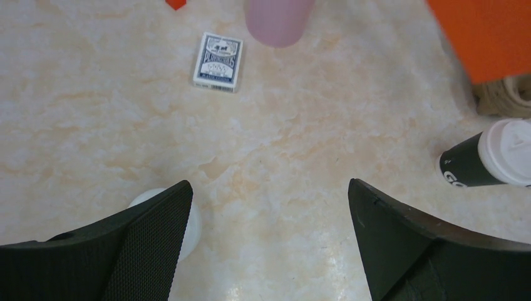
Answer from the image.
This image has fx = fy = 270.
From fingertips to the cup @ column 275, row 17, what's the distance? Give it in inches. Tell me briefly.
About 13.5 inches straight-line.
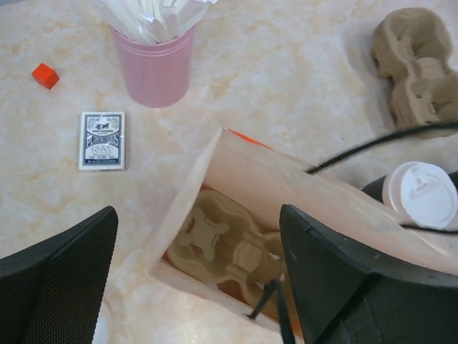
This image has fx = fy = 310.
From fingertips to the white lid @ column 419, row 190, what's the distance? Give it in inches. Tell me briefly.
About 14.0 inches straight-line.
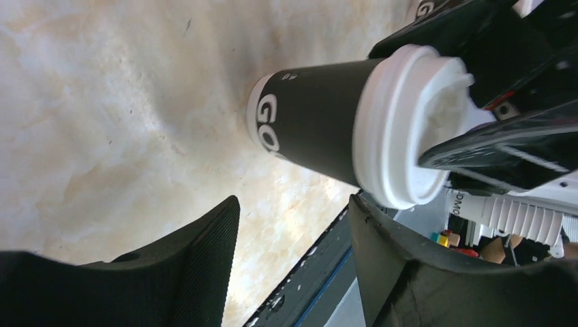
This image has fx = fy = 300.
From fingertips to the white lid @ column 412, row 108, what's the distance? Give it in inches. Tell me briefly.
About 2.8 inches straight-line.
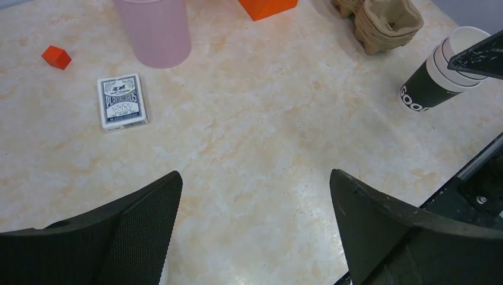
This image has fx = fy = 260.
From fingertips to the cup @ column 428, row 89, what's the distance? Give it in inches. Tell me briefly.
About 16.5 inches straight-line.
